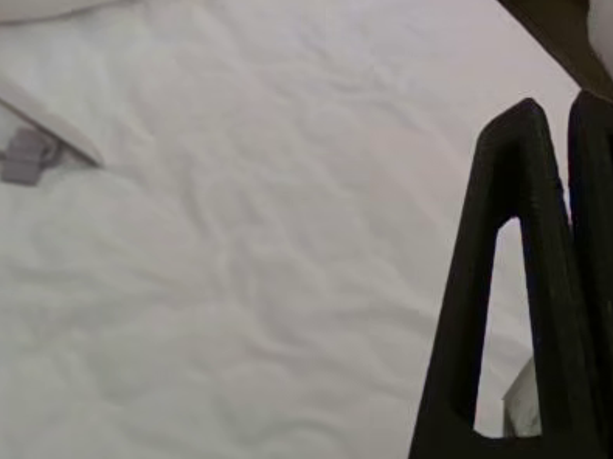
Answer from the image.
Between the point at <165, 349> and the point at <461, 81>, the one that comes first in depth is the point at <165, 349>.
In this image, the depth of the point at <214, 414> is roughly 71.8 centimeters.
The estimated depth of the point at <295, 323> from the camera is 77.7 centimeters.
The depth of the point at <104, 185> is 86.7 centimeters.
